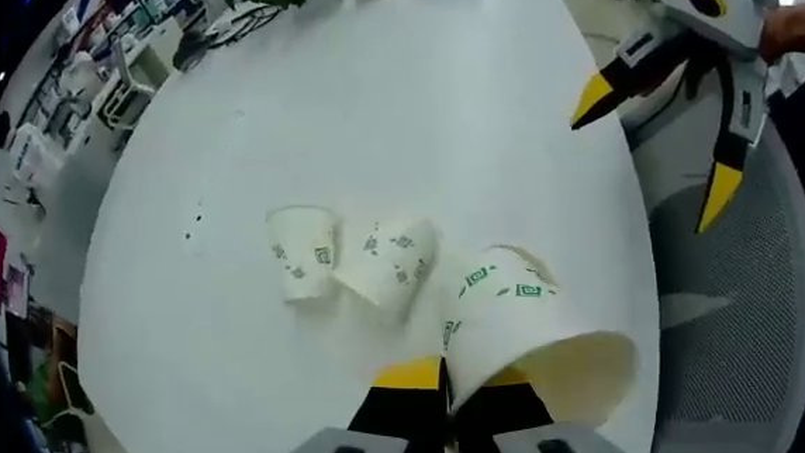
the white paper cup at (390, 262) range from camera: 22.3 cm
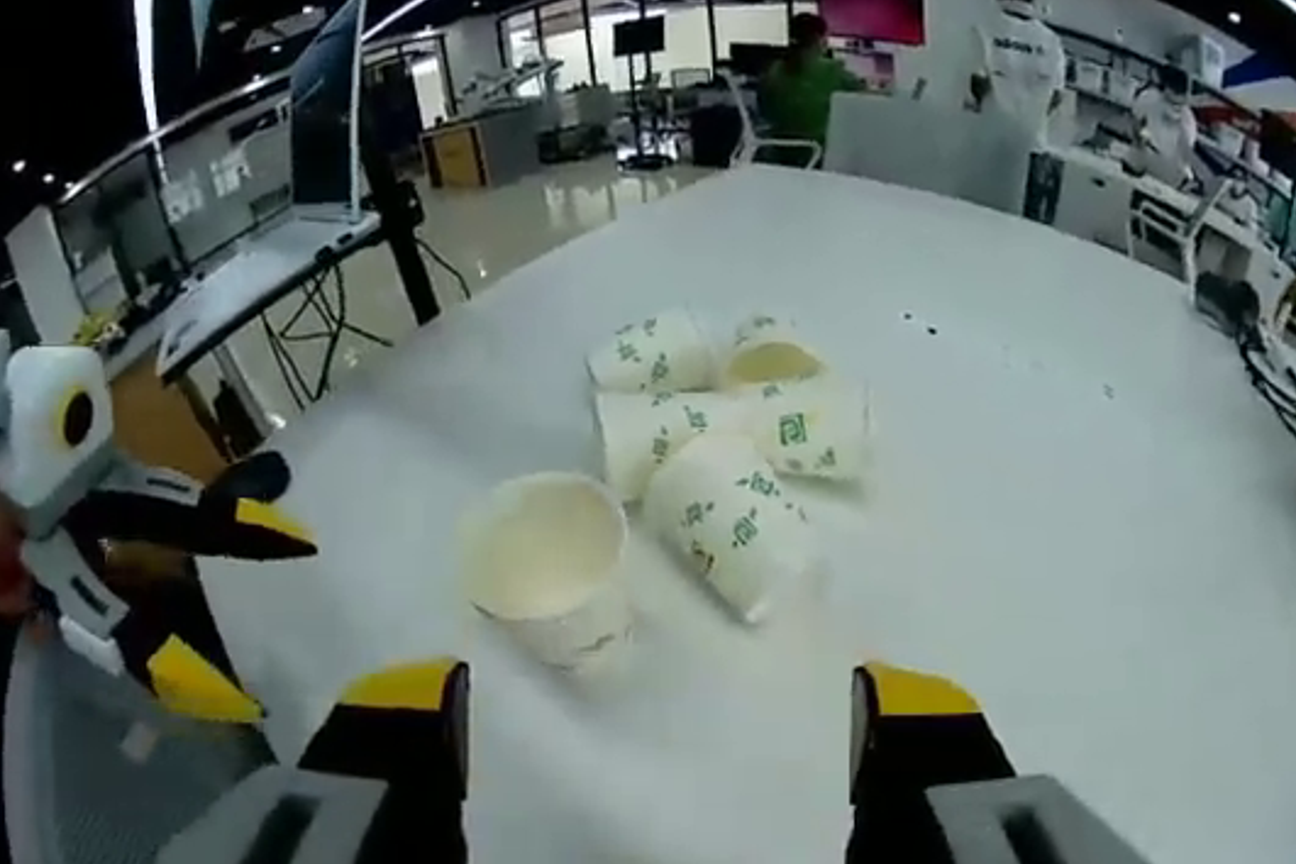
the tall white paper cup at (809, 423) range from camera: 28.9 cm
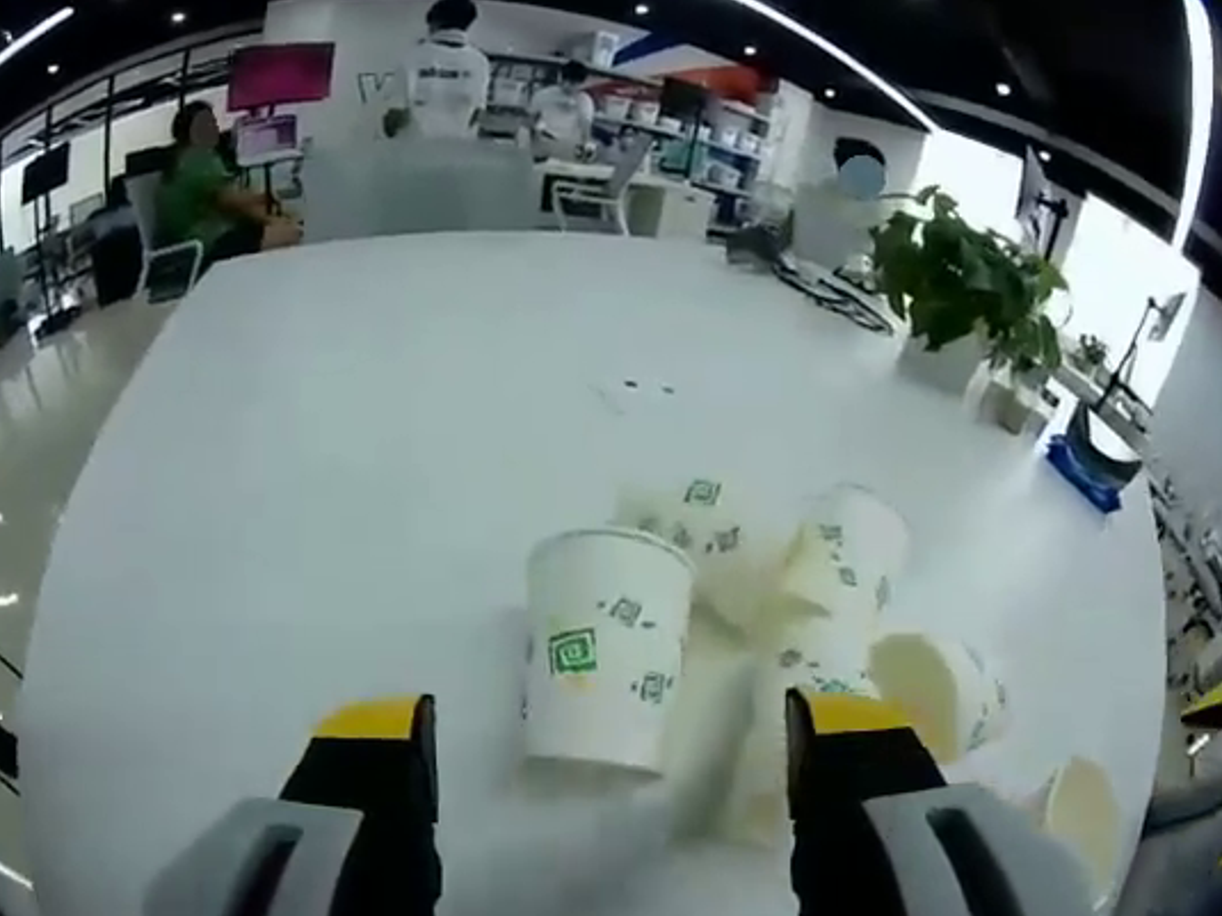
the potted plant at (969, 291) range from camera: 52.2 cm
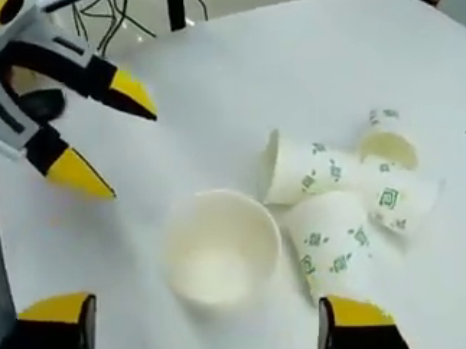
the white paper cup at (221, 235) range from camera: 18.5 cm
